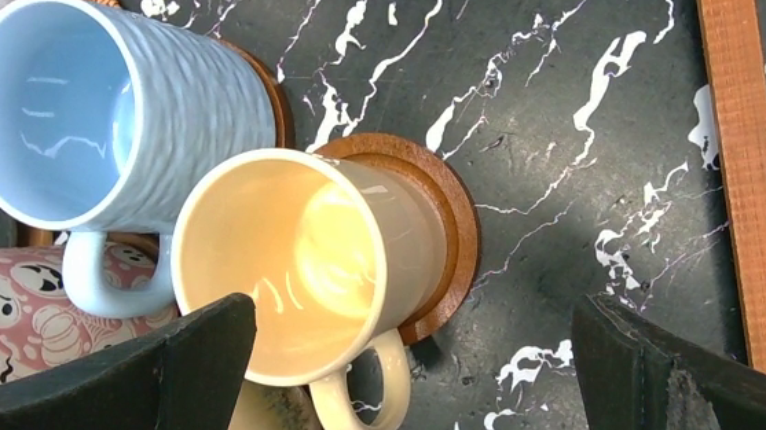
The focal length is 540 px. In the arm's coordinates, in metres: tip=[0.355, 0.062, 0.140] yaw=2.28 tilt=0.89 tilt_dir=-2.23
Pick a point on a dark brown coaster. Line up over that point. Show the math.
Dark brown coaster: pixel (402, 155)
Where the gripper would land: (477, 272)
Offset right in the picture ≈ -0.036 m
Offset up in the picture ≈ 0.057 m
Picture right, in the arm's axes = (cos(yaw), sin(yaw)) = (cos(2.28), sin(2.28)) = (-0.651, 0.759)
Picture up, in the arm's axes = (-sin(yaw), cos(yaw)) = (-0.759, -0.651)
Move = offset right × picture right + offset up × picture up = -0.036 × (-0.651, 0.759) + 0.057 × (-0.759, -0.651) = (-0.020, -0.064) m
Target = tip + move = (0.355, 0.062) + (-0.020, -0.064) = (0.335, -0.002) m
Length of the move = √((-0.020)² + (-0.064)²) = 0.067 m
Lined up to begin with (within 0.02 m)? 0.067 ≥ 0.02, so no
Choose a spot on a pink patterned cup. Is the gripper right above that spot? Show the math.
Pink patterned cup: pixel (47, 333)
Where the gripper would land: (477, 272)
Offset right in the picture ≈ -0.163 m
Offset up in the picture ≈ -0.021 m
Picture right, in the arm's axes = (cos(yaw), sin(yaw)) = (cos(2.28), sin(2.28)) = (-0.651, 0.759)
Picture up, in the arm's axes = (-sin(yaw), cos(yaw)) = (-0.759, -0.651)
Move = offset right × picture right + offset up × picture up = -0.163 × (-0.651, 0.759) + (-0.021) × (-0.759, -0.651) = (0.122, -0.110) m
Target = tip + move = (0.355, 0.062) + (0.122, -0.110) = (0.477, -0.048) m
Length of the move = √(0.122² + (-0.110)²) = 0.164 m
Lined up (within 0.02 m)? 0.164 ≥ 0.02, so no
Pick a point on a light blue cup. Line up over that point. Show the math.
Light blue cup: pixel (80, 172)
Where the gripper would land: (477, 272)
Offset right in the picture ≈ -0.176 m
Offset up in the picture ≈ 0.047 m
Picture right, in the arm's axes = (cos(yaw), sin(yaw)) = (cos(2.28), sin(2.28)) = (-0.651, 0.759)
Picture up, in the arm's axes = (-sin(yaw), cos(yaw)) = (-0.759, -0.651)
Move = offset right × picture right + offset up × picture up = -0.176 × (-0.651, 0.759) + 0.047 × (-0.759, -0.651) = (0.079, -0.164) m
Target = tip + move = (0.355, 0.062) + (0.079, -0.164) = (0.434, -0.102) m
Length of the move = √(0.079² + (-0.164)²) = 0.182 m
Lined up to begin with (within 0.02 m)? 0.182 ≥ 0.02, so no
